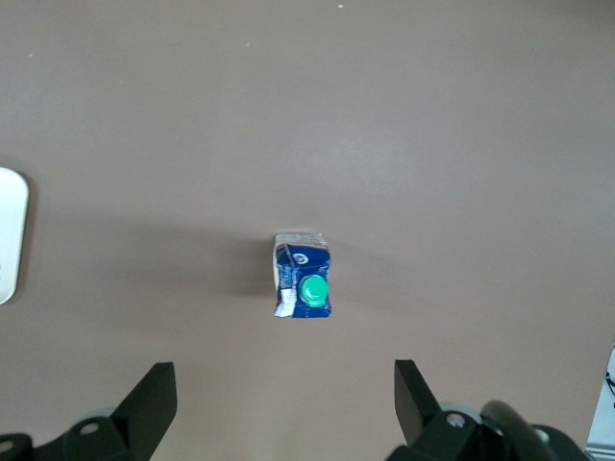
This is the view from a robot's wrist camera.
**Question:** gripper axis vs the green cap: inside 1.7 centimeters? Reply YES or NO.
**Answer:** NO.

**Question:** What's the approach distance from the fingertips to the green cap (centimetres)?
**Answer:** 25.8 centimeters.

